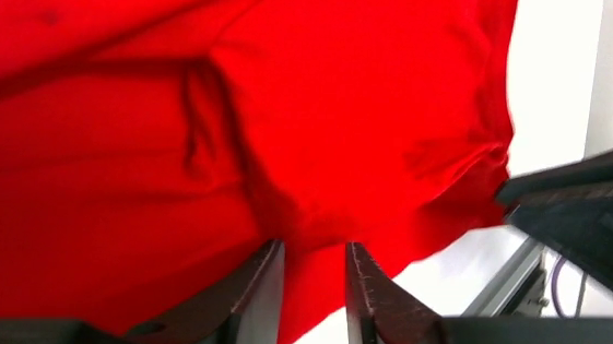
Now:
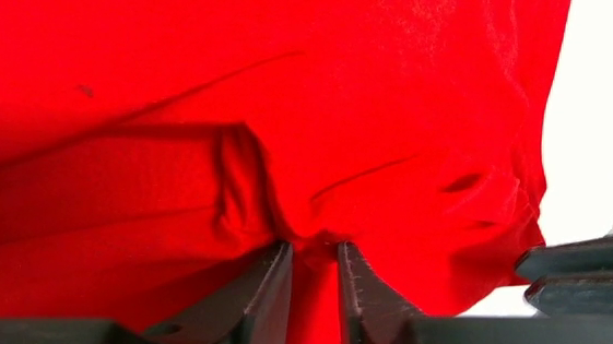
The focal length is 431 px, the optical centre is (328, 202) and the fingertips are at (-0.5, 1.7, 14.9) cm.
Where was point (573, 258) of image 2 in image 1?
[544, 182]
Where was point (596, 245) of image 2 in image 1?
[566, 170]
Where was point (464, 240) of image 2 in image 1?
[437, 192]
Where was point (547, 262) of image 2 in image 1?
[521, 189]
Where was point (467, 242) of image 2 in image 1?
[439, 193]
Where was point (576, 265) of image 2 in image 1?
[547, 186]
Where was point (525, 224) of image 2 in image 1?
[496, 166]
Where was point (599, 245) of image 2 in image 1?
[570, 169]
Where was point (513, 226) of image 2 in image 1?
[484, 169]
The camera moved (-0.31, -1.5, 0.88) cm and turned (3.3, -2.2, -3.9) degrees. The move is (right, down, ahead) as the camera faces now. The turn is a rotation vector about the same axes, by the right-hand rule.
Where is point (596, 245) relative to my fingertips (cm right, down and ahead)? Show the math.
Same point in image 1: (566, 170)
Lens distortion: small
Without the rotation = (566, 170) rotated by (-3.3, 2.2, 3.9) degrees = (588, 212)
Shift in y = 212 - 245 = -33 px
Pixels from centre = 212 - 202 = 10 px
Depth = (focal length · move down - pixels from centre · move ahead) / shift = (431 · (-1.5) - 10 · 0.88) / (-33) = (-646.5 - 8.8) / (-33) = -655.3 / (-33) = 19.9 cm
Right of the camera ≈ 12.6 cm
Down from the camera ≈ 2.0 cm
From the fingertips = (right, down, depth) - fingertips = (12.6, 2.0, 19.9) - (-0.5, 1.7, 14.9) = (13.1, 0.3, 5.0) cm
Between the fingers? no
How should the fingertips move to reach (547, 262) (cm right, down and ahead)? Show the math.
Same point in image 1: (521, 189)
Lens distortion: small
Without the rotation = (521, 189) rotated by (-3.3, 2.2, 3.9) degrees = (541, 228)
Shift in y = 228 - 262 = -34 px
Pixels from centre = 228 - 202 = 26 px
Depth = (focal length · move down - pixels from centre · move ahead) / shift = (431 · (-1.5) - 26 · 0.88) / (-34) = (-646.5 - 22.88) / (-34) = -669.38 / (-34) = 19.7 cm
Right of the camera ≈ 10.2 cm
Down from the camera ≈ 2.8 cm
From the fingertips = (right, down, depth) - fingertips = (10.2, 2.8, 19.7) - (-0.5, 1.7, 14.9) = (10.7, 1.1, 4.8) cm
Between the fingers? no
